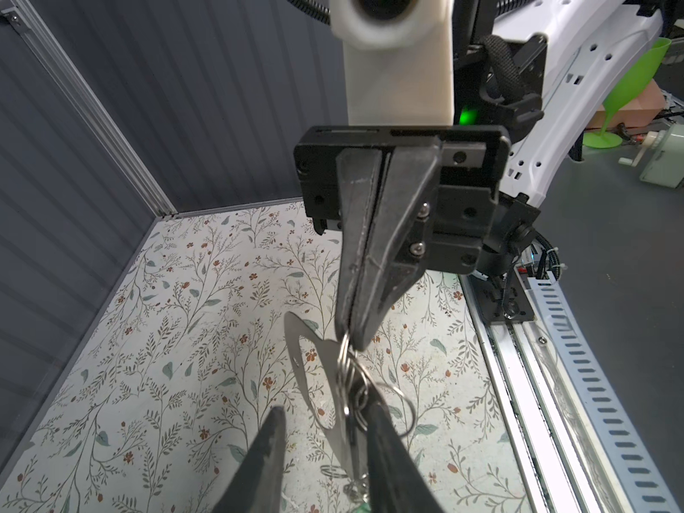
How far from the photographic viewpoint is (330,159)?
5.61 inches

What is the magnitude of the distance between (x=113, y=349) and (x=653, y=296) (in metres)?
0.88

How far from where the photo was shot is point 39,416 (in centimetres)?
45.6

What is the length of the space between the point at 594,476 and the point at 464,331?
186 millimetres

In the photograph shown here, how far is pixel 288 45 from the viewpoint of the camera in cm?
53.6

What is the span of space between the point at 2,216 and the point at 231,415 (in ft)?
1.62

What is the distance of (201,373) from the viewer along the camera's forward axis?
0.46m

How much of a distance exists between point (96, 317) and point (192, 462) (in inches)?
15.47

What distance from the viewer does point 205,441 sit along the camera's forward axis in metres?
0.39

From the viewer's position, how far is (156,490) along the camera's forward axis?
14.26 inches

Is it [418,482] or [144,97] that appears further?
[144,97]

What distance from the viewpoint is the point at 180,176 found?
2.425 ft

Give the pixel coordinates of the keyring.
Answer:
[350, 381]

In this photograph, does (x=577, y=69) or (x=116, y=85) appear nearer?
(x=577, y=69)

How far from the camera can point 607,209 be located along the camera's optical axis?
544 mm

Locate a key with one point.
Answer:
[296, 351]

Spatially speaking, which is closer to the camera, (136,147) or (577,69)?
(577,69)

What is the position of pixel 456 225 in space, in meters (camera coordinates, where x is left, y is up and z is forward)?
(-0.058, 0.015, 0.154)

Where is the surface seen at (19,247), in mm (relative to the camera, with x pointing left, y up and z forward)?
(564, 14, 465)
